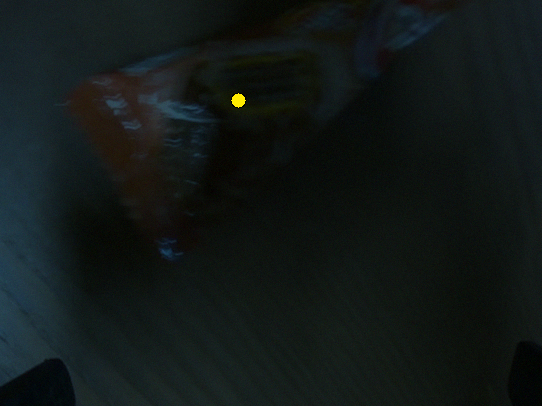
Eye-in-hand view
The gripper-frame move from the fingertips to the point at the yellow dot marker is 12 mm to the left, 54 mm up and 49 mm forward.
